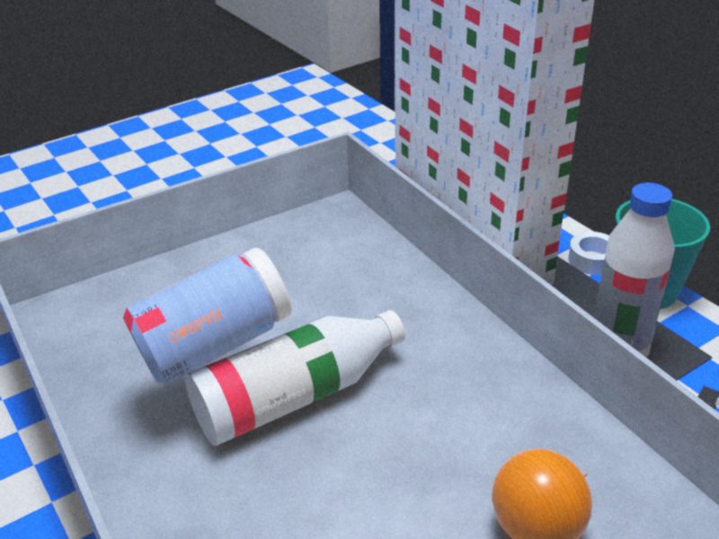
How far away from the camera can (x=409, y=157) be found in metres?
0.848

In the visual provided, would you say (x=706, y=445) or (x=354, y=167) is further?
(x=354, y=167)

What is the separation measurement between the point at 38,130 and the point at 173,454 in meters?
2.116

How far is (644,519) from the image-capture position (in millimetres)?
601

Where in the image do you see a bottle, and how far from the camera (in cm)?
(287,373), 65.7 cm

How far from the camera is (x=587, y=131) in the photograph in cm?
243.0

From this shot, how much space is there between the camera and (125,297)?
2.699ft

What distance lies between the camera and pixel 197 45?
3.032 metres

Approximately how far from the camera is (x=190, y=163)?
3.410 ft

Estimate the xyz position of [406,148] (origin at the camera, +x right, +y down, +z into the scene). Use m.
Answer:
(0.048, -0.122, 0.847)

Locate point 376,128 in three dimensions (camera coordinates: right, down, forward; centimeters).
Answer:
(2.2, -18.5, 109.8)

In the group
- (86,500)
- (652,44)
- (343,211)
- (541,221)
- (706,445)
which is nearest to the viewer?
(86,500)

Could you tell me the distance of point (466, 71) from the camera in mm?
710

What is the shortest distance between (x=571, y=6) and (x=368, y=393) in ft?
1.139

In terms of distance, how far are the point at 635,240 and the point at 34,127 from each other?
2.276 meters

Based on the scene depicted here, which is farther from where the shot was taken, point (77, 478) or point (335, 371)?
point (335, 371)

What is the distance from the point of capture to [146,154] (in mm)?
1059

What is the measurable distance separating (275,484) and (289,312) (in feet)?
0.439
